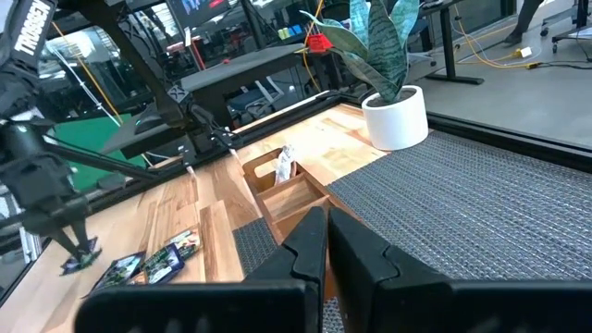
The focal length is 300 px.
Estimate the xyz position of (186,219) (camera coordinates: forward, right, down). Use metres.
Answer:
(0.500, -0.193, 0.088)

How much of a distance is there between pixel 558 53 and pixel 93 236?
12.459 ft

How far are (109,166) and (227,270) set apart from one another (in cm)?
49.2

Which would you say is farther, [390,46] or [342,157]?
[342,157]

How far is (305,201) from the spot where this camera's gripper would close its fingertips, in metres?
0.31

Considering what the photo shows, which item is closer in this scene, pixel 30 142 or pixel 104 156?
pixel 30 142

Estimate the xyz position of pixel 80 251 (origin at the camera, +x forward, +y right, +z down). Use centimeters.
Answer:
(41.0, -30.7, 11.6)

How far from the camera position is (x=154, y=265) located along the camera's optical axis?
0.40 metres

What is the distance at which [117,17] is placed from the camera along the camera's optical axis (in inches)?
21.18

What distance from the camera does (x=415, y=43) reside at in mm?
4137

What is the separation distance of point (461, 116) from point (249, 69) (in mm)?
1976

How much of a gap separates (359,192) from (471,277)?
182 mm

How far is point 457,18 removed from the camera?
140.18 inches

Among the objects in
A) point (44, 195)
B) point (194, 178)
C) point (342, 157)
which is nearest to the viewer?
point (44, 195)

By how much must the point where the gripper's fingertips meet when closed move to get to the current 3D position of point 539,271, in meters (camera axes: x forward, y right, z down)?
(0.122, 0.175, 0.063)

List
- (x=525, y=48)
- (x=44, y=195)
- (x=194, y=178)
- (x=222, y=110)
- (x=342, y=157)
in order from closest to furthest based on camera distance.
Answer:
1. (x=44, y=195)
2. (x=342, y=157)
3. (x=194, y=178)
4. (x=222, y=110)
5. (x=525, y=48)

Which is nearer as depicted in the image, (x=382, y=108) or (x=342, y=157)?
(x=382, y=108)

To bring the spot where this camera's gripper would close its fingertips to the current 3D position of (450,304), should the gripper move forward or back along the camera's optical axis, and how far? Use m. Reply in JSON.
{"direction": "back", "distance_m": 0.074}

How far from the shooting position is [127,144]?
38.67 inches

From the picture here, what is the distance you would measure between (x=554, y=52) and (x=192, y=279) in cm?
378.1

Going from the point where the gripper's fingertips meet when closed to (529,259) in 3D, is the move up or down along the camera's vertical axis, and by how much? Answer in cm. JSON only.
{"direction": "down", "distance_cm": 5.7}

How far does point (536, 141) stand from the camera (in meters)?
0.35

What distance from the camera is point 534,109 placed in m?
2.11

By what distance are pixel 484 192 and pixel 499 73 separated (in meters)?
3.23

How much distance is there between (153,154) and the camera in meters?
1.04

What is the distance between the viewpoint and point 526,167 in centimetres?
33.8

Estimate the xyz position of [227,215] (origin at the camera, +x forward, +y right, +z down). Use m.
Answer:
(0.471, -0.117, 0.075)
